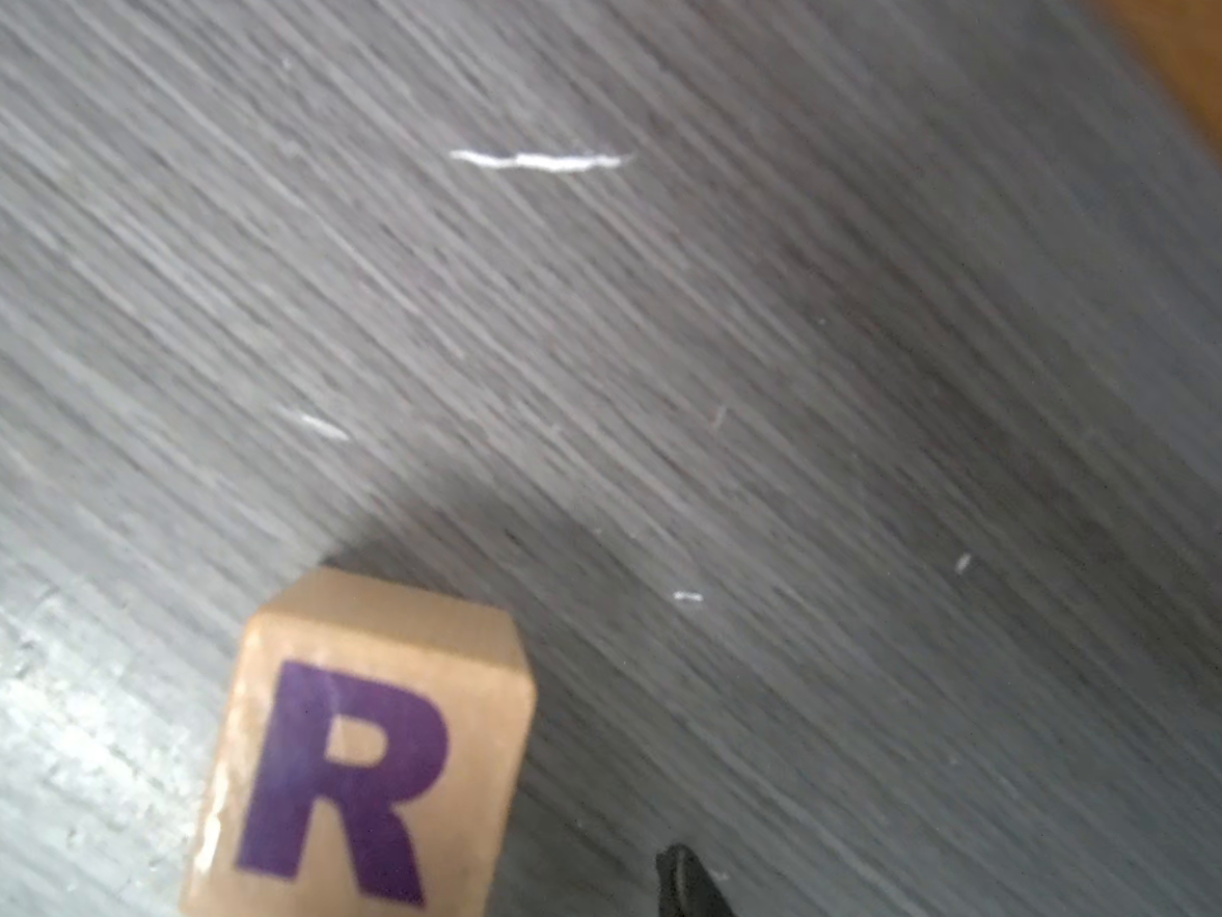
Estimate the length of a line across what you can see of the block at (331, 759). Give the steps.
Actual size ≈ 2.8 cm
Opposite edges: (221, 733), (509, 802)
Apparent size = √((509 − 221)² + (802 − 733)²) = 296 px
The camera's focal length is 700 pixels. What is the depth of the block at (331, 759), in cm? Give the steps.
Distance from the camera = focal length × actual size ÷ apparent size = 700 × 2.8 ÷ 296 = 6.6 cm
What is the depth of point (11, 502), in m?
0.091
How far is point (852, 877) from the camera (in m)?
0.103
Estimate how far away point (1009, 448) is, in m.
0.103
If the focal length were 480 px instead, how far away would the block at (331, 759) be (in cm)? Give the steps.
Distance from the camera = focal length × actual size ÷ apparent size = 480 × 2.8 ÷ 296 = 4.5 cm
